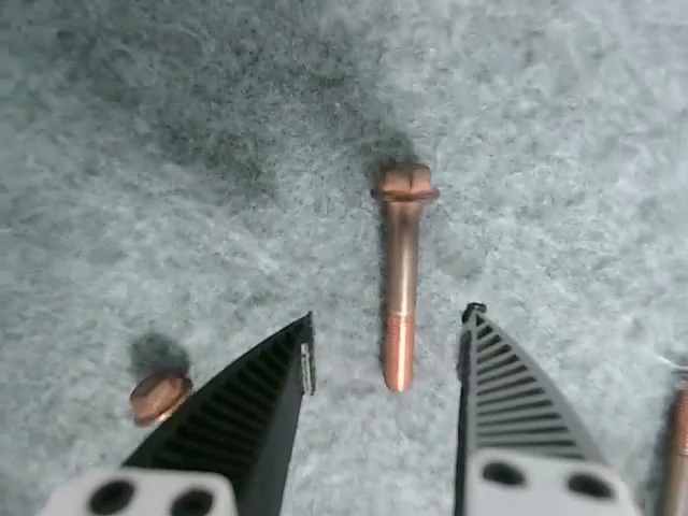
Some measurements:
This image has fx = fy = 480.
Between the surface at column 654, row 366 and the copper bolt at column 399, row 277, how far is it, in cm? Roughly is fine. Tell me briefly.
I get 10 cm.
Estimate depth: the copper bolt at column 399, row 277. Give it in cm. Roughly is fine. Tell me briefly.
I'd say 15 cm.
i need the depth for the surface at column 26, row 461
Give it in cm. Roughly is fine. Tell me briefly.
Around 16 cm.
